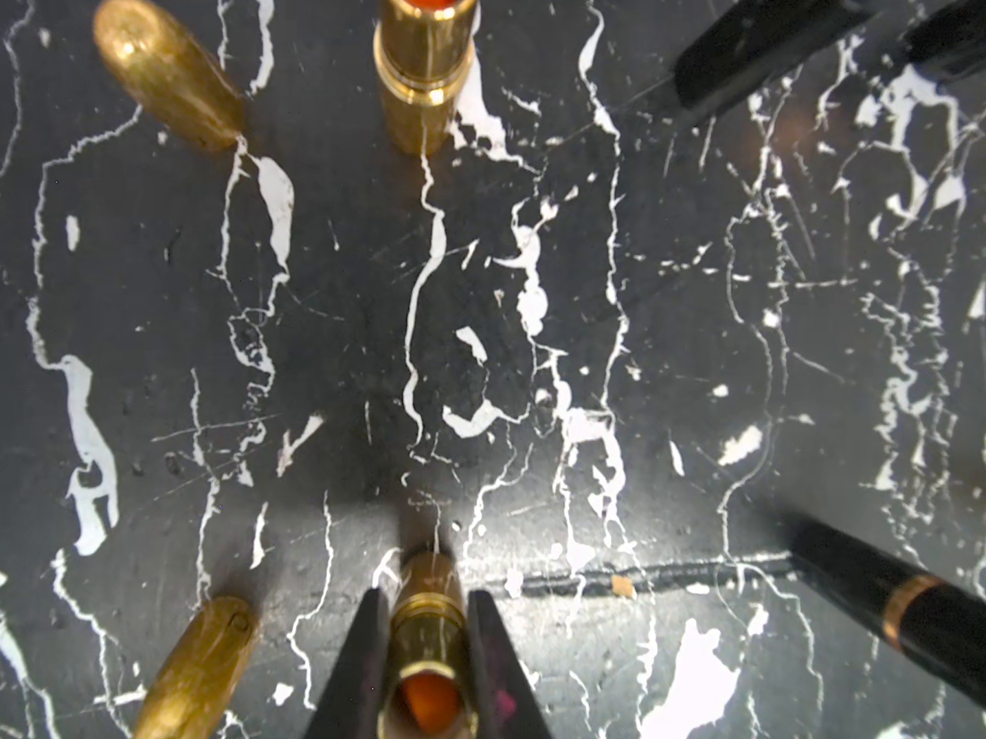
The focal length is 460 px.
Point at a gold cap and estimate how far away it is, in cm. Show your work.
Location: (150, 49)
Opposite edges: (137, 100), (199, 45)
Size in pixels = √((199 - 137)² + (100 - 45)²) = 83 px
Real size ≈ 1.7 cm
Distance from the camera = focal length · real size / size in pixels = 460 · 1.7 / 83 = 9.4 cm
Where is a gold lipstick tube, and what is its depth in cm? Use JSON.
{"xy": [420, 38], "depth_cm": 7.3}
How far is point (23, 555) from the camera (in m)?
0.128
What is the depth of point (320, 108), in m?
0.122
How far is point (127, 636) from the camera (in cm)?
13.1
